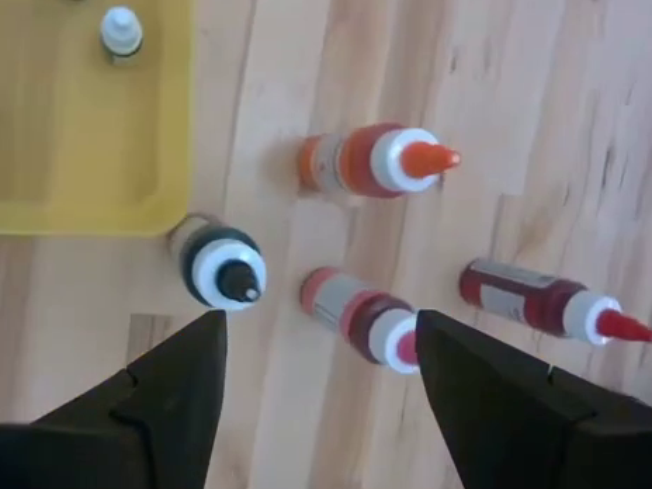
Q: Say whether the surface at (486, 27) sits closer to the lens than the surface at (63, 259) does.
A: no
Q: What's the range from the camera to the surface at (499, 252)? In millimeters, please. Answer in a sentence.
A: The camera's distance to the surface at (499, 252) comes out to 354 mm.
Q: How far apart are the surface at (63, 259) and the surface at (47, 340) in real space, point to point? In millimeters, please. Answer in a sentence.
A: The distance separating the surface at (63, 259) and the surface at (47, 340) is roughly 46 mm.
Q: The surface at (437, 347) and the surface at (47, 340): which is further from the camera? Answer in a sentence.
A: Of the surface at (437, 347) and the surface at (47, 340), the one farther from the camera is the surface at (47, 340).
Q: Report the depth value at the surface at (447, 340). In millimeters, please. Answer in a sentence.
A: In camera coordinates, the surface at (447, 340) has a depth of 90 mm.
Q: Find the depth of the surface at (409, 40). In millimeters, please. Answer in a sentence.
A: The surface at (409, 40) appears at a camera distance of 299 mm.
